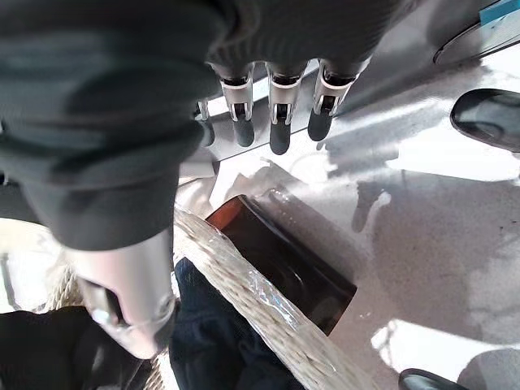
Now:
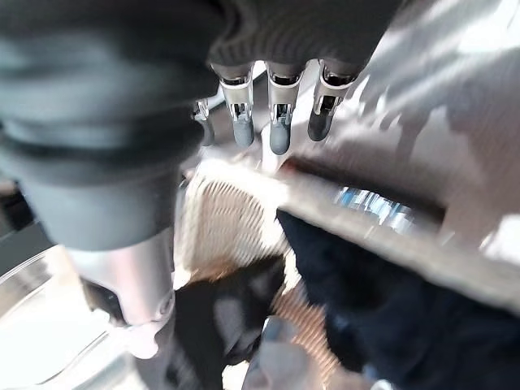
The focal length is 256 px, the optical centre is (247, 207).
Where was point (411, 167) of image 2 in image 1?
[339, 242]
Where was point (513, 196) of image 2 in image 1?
[414, 294]
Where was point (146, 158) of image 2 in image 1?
on the gripper
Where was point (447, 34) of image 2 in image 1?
[394, 140]
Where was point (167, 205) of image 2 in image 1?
on the gripper
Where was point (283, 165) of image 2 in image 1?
[230, 201]
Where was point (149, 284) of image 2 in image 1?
on the gripper
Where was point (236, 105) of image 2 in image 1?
on the gripper
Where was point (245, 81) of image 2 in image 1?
on the gripper
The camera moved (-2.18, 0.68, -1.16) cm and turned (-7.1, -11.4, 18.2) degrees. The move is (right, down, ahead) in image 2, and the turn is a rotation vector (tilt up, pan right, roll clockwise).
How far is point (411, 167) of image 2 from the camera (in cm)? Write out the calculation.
Match in image 1: (339, 242)
Lens distortion: small
Without the rotation = (339, 242) rotated by (7.1, 11.4, -18.2) degrees = (403, 170)
Disparity in x = 403 − 411 = -8 px, too small to triangulate
Estimated depth ≈ 48.2 cm
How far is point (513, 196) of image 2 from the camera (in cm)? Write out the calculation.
Match in image 1: (414, 294)
Lens distortion: small
Without the rotation = (414, 294) rotated by (7.1, 11.4, -18.2) degrees = (511, 199)
Disparity in y = 199 − 196 = 3 px, too small to triangulate
Estimated depth ≈ 39.8 cm
